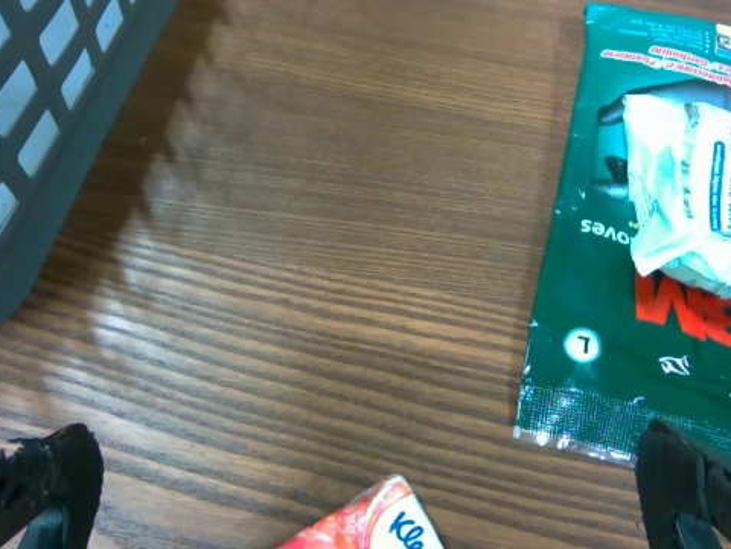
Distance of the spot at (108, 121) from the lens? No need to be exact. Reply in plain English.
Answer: Maybe 10 inches.
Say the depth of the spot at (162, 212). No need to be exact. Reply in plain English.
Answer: The depth is 10 inches.
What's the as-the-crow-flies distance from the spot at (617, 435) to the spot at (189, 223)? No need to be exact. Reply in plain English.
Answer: It's about 8 inches.
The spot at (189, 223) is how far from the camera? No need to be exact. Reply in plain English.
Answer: Roughly 10 inches.
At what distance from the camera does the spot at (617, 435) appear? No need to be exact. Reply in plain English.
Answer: That's 8 inches.
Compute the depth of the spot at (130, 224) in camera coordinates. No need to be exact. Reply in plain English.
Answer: Estimated at 9 inches.
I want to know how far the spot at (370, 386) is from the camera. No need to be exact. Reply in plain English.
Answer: I'd say 8 inches.
